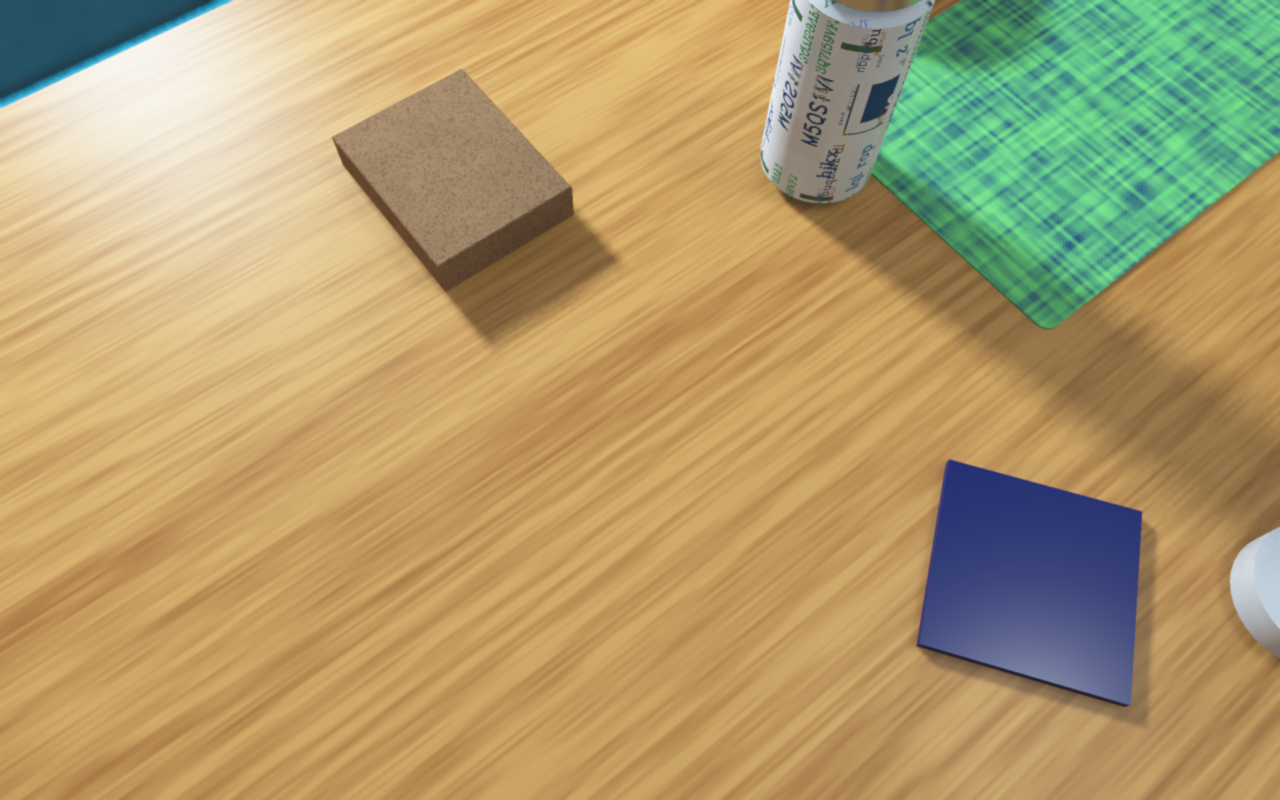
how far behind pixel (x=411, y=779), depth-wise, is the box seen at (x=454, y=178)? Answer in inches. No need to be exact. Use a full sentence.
The extra depth of the box seen at (x=454, y=178) over pixel (x=411, y=779) is 4 inches.

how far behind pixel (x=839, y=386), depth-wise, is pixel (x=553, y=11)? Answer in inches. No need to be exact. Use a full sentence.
The extra depth of pixel (x=553, y=11) over pixel (x=839, y=386) is 5 inches.

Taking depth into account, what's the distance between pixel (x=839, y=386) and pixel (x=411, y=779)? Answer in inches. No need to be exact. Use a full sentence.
The distance from pixel (x=839, y=386) to pixel (x=411, y=779) is 11 inches.

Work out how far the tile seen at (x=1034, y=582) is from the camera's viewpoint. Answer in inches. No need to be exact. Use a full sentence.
The estimated depth of the tile seen at (x=1034, y=582) from the camera is 18 inches.

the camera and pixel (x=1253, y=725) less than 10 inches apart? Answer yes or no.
No

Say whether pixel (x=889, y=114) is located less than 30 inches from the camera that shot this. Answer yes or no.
Yes

